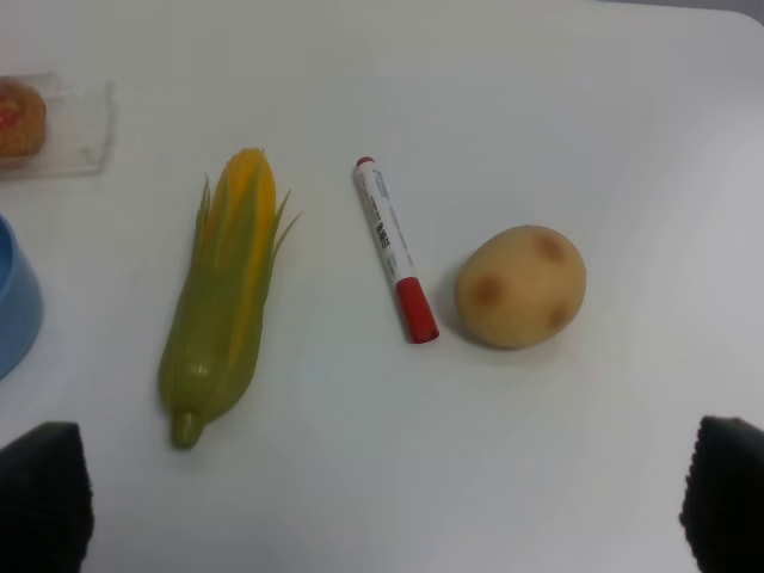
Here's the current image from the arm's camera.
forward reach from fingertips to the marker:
12.5 inches.
